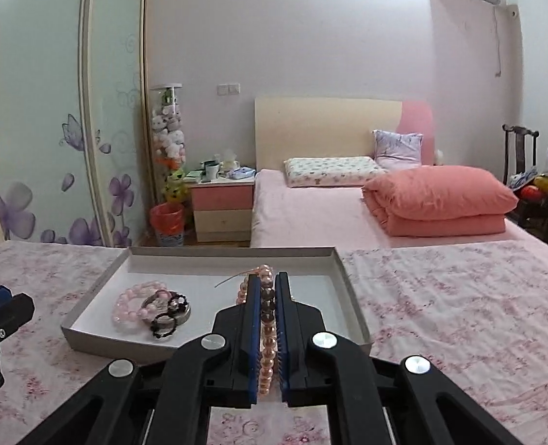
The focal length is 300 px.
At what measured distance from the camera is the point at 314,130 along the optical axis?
2.23m

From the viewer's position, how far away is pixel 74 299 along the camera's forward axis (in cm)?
35.6

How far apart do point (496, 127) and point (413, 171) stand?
189.3 cm

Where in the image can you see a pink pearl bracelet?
(267, 348)

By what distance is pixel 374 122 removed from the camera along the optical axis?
7.251 ft

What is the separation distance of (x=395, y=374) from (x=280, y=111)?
2.29 meters

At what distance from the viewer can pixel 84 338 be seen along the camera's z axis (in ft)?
0.84

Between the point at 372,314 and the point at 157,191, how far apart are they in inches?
91.86

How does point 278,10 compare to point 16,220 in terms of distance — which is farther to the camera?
point 278,10

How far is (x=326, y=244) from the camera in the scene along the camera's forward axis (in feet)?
3.99

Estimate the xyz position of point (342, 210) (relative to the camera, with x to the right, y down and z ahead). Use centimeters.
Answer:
(36.0, -6.0, 154.9)

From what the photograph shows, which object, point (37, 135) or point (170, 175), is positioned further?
point (170, 175)

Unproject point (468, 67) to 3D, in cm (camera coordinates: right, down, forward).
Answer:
(182.5, -141.3, 207.4)

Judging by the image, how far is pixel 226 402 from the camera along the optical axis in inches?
2.66

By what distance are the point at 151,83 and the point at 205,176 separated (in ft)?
3.08

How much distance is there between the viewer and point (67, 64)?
1120 mm

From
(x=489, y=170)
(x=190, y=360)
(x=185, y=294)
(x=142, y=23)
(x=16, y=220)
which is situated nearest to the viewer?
(x=190, y=360)

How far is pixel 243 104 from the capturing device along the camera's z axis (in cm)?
221.3
